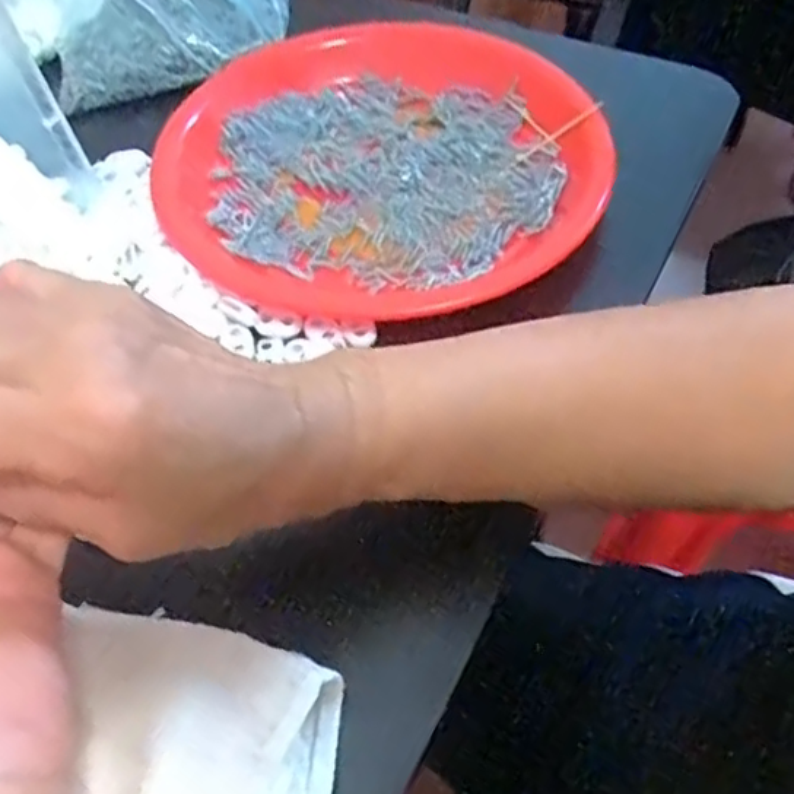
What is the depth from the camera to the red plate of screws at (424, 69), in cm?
44.4
